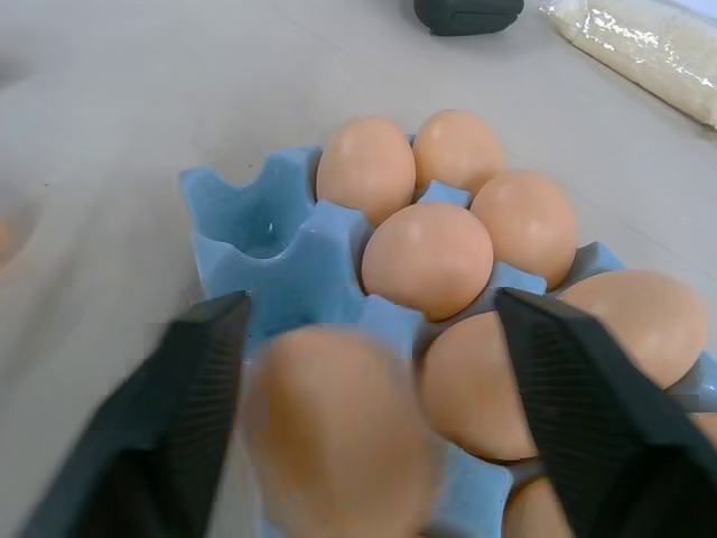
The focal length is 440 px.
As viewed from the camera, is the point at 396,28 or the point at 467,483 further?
the point at 396,28

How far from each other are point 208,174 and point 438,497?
0.136m

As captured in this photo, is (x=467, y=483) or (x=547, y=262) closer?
(x=467, y=483)

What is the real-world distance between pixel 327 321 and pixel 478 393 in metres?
0.056

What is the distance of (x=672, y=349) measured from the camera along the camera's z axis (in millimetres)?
129

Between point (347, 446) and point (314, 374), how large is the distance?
0.017 meters

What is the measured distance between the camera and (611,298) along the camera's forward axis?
134 mm

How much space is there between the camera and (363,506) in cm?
8.8

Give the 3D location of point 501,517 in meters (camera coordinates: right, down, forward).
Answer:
(0.034, 0.058, 0.101)

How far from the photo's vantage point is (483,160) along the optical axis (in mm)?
180

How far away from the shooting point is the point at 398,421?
97 mm

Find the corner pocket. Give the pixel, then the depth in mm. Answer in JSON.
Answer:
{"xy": [263, 220], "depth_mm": 183}

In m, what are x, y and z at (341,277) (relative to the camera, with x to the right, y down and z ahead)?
(-0.004, 0.004, 0.150)

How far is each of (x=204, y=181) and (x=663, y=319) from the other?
161 millimetres

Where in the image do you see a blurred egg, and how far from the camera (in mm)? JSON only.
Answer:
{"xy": [336, 427], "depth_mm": 92}

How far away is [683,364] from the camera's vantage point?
0.430 ft

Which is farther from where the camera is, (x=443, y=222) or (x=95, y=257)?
(x=95, y=257)

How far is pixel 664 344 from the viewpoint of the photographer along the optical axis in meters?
0.128

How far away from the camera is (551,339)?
0.078m
